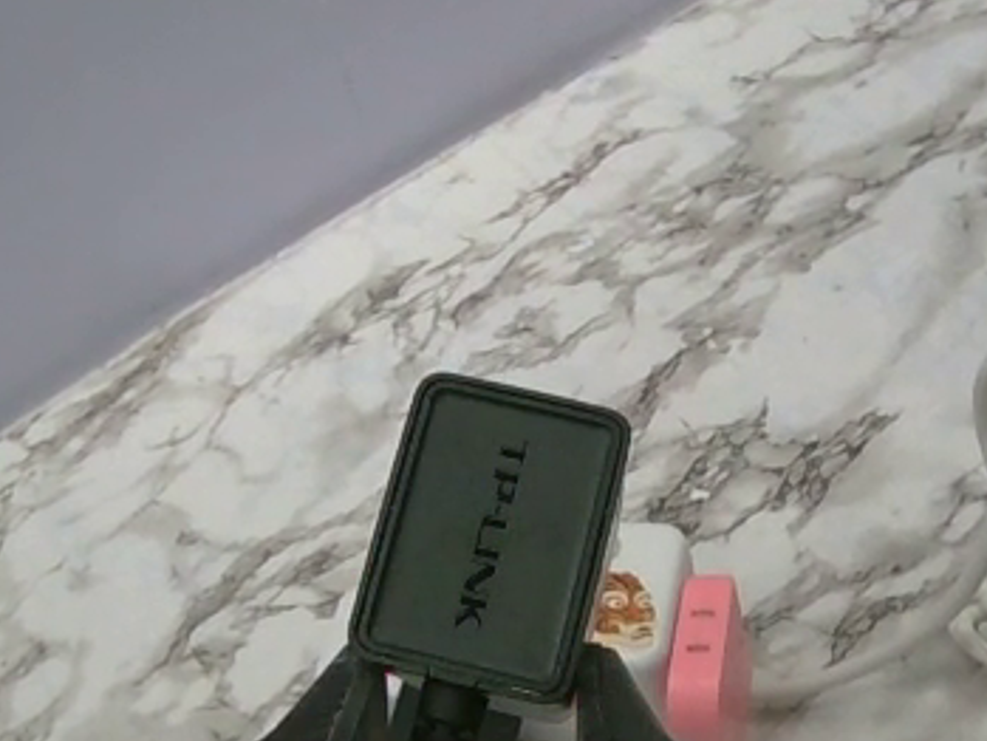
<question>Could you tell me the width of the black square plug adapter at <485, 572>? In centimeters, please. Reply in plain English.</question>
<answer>The real-world width of the black square plug adapter at <485, 572> is close to 2.6 centimeters.</answer>
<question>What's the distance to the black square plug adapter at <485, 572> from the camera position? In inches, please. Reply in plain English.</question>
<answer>The z-distance from the camera to the black square plug adapter at <485, 572> is 4.9 inches.</answer>
